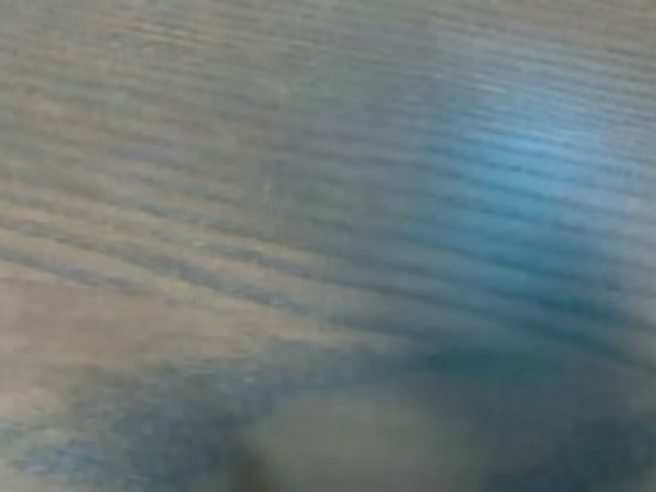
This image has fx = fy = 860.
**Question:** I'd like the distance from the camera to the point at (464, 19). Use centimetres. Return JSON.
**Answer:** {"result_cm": 25.1}

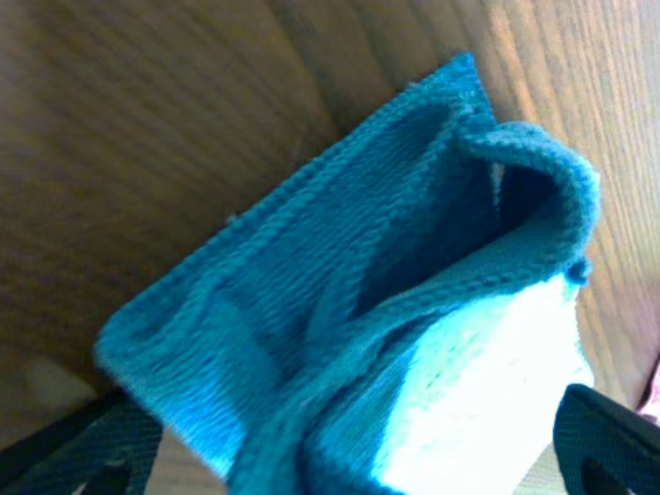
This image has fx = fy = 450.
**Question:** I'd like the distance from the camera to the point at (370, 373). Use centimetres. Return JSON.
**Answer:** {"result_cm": 9.9}

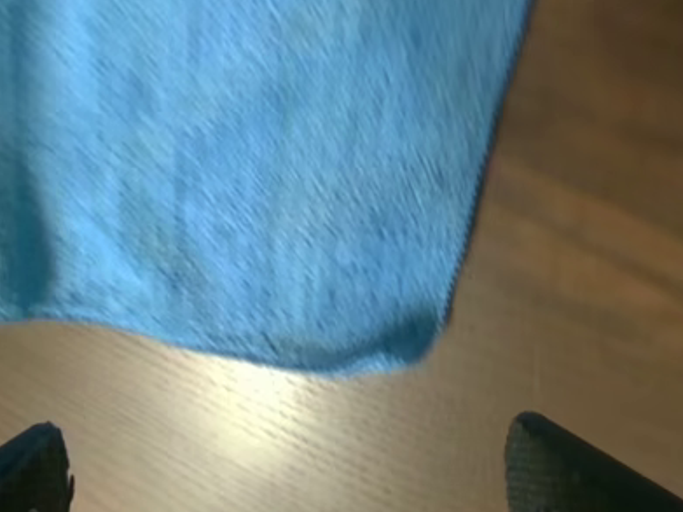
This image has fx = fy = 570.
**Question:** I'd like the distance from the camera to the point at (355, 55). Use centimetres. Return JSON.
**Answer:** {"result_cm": 17.6}

